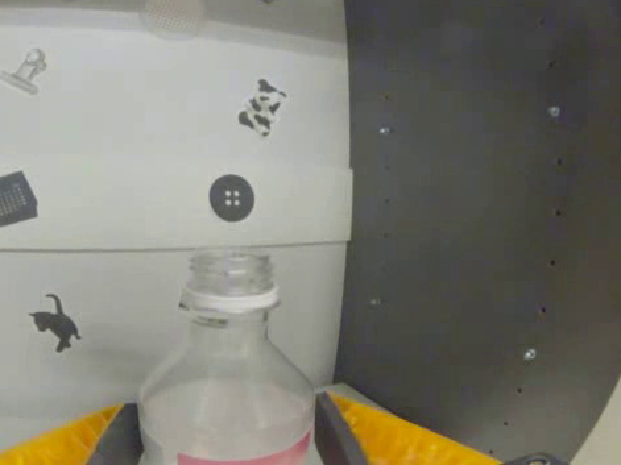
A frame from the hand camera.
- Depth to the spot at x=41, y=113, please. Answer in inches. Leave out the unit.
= 10.7
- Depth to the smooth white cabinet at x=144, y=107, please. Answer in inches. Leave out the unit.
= 12.4
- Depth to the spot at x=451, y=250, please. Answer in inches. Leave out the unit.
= 12.5
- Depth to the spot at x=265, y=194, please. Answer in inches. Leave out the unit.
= 15.0
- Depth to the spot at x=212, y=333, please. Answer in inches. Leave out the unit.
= 4.9
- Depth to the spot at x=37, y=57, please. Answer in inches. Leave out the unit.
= 10.3
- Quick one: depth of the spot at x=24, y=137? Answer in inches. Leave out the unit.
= 10.5
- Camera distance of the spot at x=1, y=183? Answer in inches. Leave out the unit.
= 10.4
